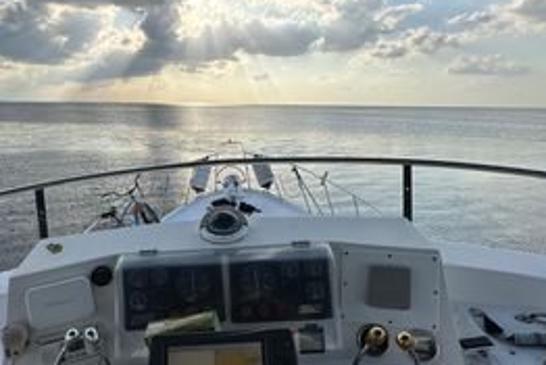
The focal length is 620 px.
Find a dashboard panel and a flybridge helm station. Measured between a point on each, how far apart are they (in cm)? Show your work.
Dashboard panel: at (230, 286), depth ≈ 167.1 cm
Flybridge helm station: at (224, 328), depth ≈ 166.4 cm
Offset in the image plane ≈ 11.3 cm
Depth offset = 167.1 − 166.4 = 0.7 cm
Distance = √(offset in the image plane² + depth offset²) = √(11.3² + 0.7²) = 11.3 cm
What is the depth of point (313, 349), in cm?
168.9
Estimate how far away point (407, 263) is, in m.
1.709
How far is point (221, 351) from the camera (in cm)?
135.8
